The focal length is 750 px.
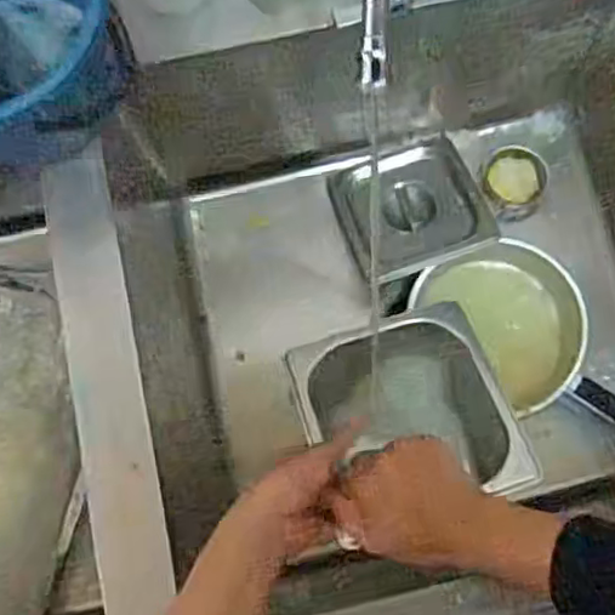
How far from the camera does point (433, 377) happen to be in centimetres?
67.7

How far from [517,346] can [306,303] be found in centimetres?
25.8

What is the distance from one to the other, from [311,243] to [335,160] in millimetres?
104

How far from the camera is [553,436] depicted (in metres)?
0.786

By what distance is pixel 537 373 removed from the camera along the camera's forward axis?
828 mm

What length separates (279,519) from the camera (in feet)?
1.695

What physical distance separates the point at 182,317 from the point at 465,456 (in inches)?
13.74

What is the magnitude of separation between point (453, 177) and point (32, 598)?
2.096ft

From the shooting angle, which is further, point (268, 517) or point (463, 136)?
point (463, 136)

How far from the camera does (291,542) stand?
50.8cm

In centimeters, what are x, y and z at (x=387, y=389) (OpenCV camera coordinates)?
(7.2, 7.4, 66.8)

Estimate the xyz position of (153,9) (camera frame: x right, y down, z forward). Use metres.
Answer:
(-0.124, -0.241, 0.603)

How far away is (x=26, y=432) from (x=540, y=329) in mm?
585

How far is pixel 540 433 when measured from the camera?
2.599 ft

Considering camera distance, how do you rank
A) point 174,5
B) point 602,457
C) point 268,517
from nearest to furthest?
point 268,517, point 174,5, point 602,457

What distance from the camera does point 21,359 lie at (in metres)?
0.874

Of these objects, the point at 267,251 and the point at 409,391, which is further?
the point at 267,251

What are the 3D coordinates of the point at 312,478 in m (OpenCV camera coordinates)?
(0.004, 0.120, 0.535)

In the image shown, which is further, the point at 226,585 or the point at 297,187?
the point at 297,187

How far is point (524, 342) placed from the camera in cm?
82.9

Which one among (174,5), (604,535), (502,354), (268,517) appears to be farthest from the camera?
(502,354)

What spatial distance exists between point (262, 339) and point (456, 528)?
1.520 feet

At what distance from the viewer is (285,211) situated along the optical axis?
902 millimetres
